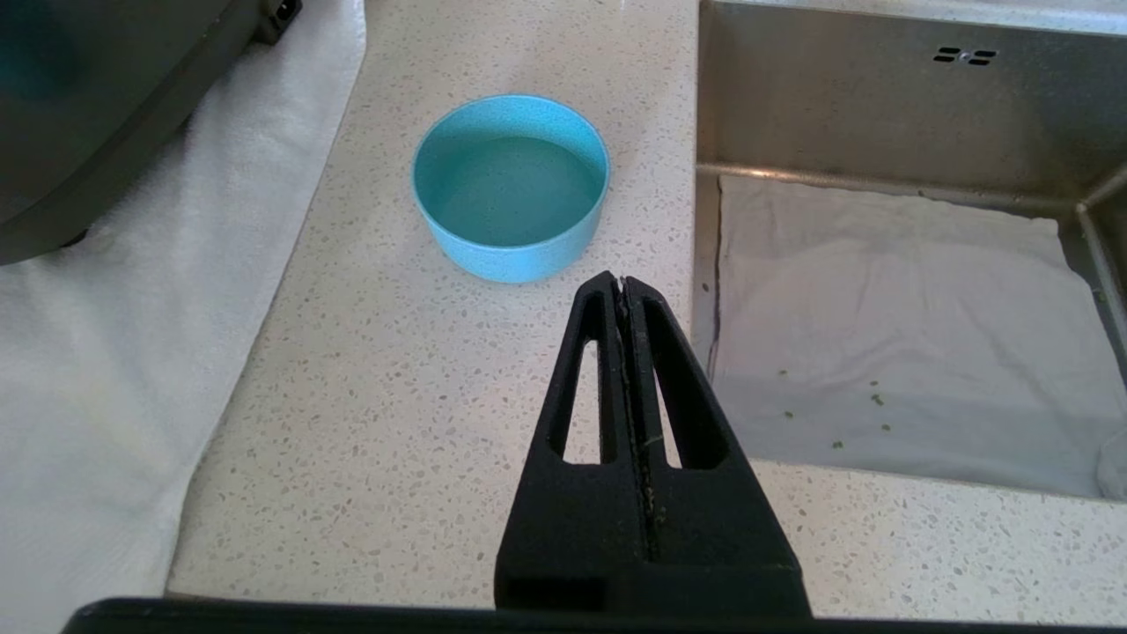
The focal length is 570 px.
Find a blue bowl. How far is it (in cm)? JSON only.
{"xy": [511, 170], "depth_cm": 37.2}
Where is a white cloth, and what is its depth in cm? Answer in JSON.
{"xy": [135, 309], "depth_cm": 32.9}
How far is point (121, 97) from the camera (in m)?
0.291
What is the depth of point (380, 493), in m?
0.301
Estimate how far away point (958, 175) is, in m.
0.486
